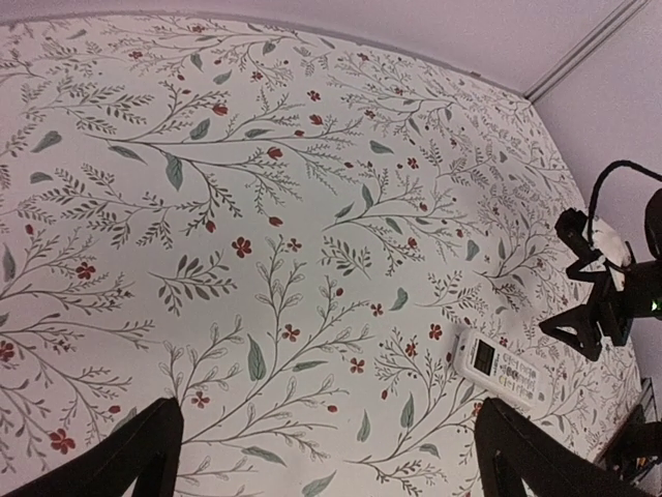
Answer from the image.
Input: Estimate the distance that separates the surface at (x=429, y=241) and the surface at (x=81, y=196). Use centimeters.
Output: Somewhere around 33.9 cm.
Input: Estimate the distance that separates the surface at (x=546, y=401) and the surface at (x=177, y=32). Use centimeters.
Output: Somewhere around 64.4 cm.
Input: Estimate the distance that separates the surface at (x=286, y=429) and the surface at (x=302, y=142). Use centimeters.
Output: Somewhere around 26.8 cm.
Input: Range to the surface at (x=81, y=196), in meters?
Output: Roughly 0.239 m.
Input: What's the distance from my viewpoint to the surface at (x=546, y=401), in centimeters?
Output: The camera is 35.4 cm from the surface at (x=546, y=401).
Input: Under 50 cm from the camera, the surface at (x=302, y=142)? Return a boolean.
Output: true
